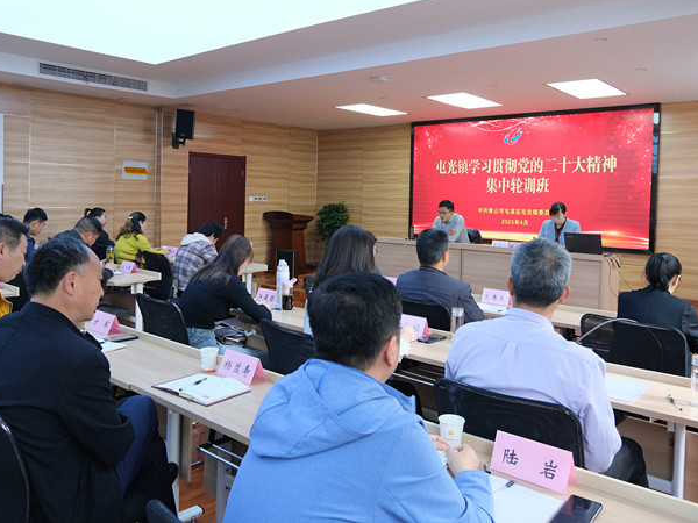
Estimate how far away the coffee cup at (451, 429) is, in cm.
173.2
